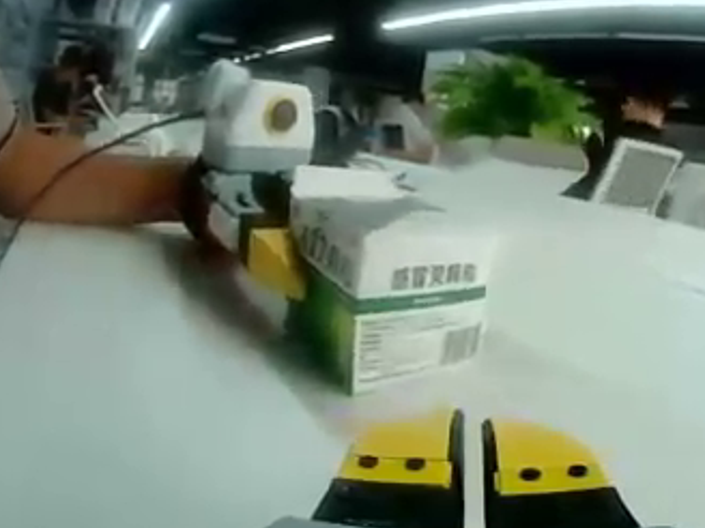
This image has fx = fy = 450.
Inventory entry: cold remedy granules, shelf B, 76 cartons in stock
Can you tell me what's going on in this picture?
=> A white and green carton with Chinese writing sits on a white table, and an arm with a device that has a yellow tip reaches in from the left against it. Two yellow and black gripper jaws are at the bottom edge. Behind the table is a blurry indoor space with leafy greenery.
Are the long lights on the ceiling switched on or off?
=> The ceiling lights are switched on.
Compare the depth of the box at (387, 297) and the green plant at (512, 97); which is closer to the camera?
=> the box
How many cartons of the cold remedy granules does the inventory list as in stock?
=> The inventory lists 76 cartons in stock.
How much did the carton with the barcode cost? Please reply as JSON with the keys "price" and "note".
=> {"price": null, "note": "The photo doesn't show what the carton cost, so I can't tell."}
